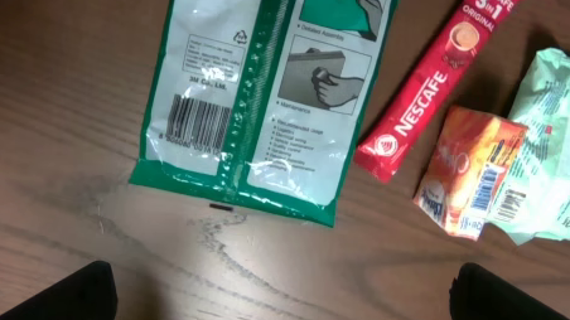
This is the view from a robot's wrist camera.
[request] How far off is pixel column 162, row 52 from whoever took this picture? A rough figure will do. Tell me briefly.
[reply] Depth: 0.25 m.
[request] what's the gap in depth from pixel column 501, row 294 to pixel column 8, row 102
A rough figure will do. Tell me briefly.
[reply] 0.18 m.
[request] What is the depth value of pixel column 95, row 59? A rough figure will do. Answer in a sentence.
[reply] I'd say 0.25 m.
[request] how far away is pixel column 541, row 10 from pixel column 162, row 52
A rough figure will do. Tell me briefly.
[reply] Roughly 0.25 m.
